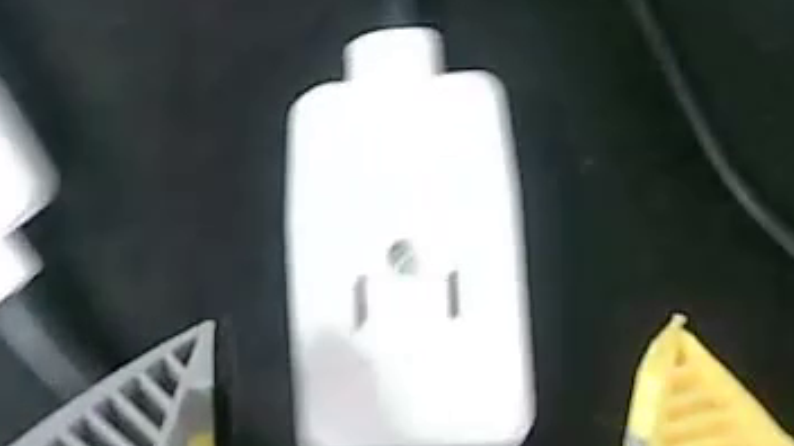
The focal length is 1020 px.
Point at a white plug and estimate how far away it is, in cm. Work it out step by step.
Location: (402, 199)
Endpoints: (287, 252), (521, 238)
Size in pixels = √((521 − 287)² + (252 − 238)²) = 234 px
True size ≈ 3.1 cm
Distance = focal length × true size ÷ size in pixels = 1020 × 3.1 ÷ 234 = 13.5 cm
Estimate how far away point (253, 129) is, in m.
0.16
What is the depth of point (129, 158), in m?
0.16
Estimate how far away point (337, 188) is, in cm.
13.8
